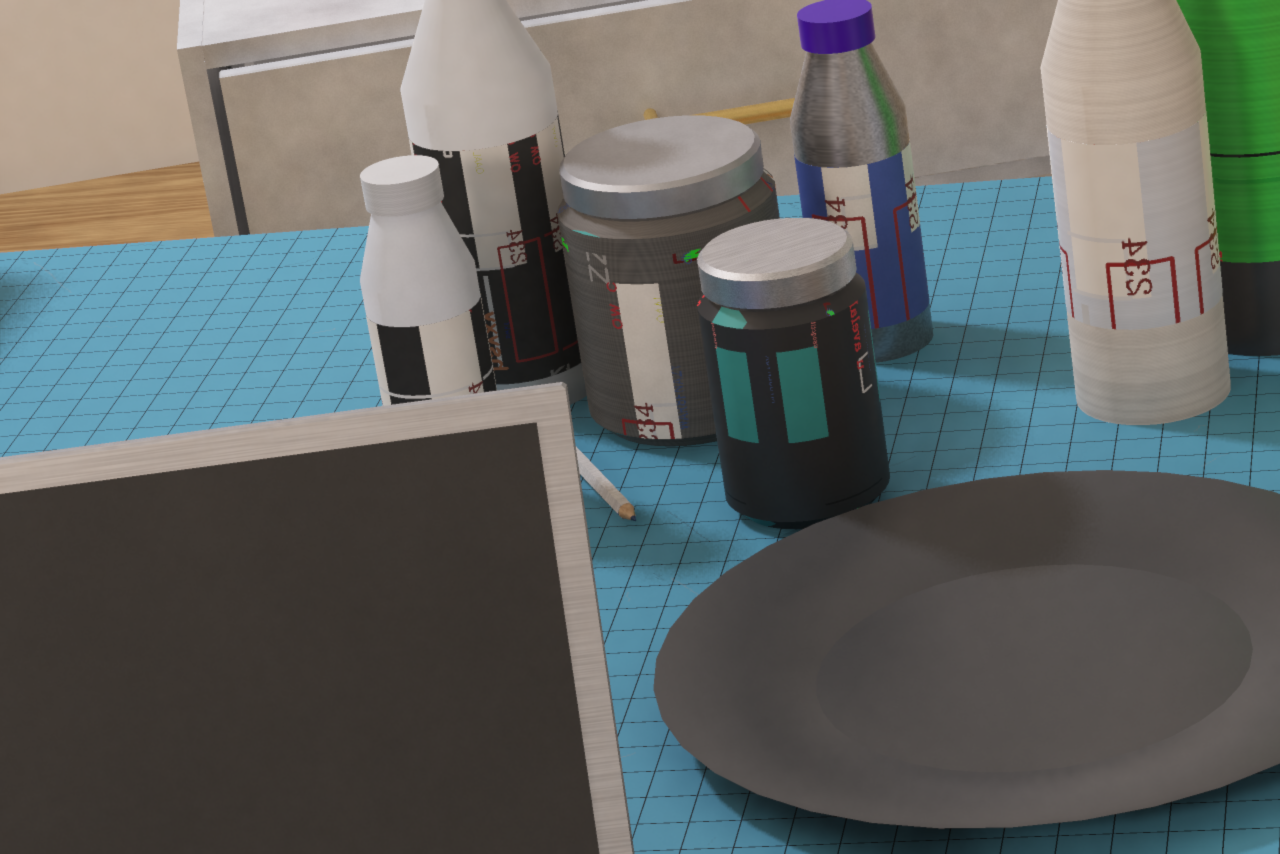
> If I'm looking through this camera, how far away is the jar near (650, 264)? Use a full sentence.
Seen from the camera, the jar near (650, 264) lies at a depth of 1.51 m.
> Depth of the bottle near (862, 168) from the viewer? Use a full sentence.
The bottle near (862, 168) is at a depth of 1.56 m.
> does the surface at (863, 353) exceed 0.8 m in distance from the camera
yes
> In this picture, how far from the camera is the surface at (906, 635)? Use a full sentence.
The picture puts the surface at (906, 635) at a depth of 1.36 m.
> If I'm looking through this camera, how far away is the surface at (947, 182)? Use a full sentence.
The surface at (947, 182) appears at a camera distance of 2.42 m.
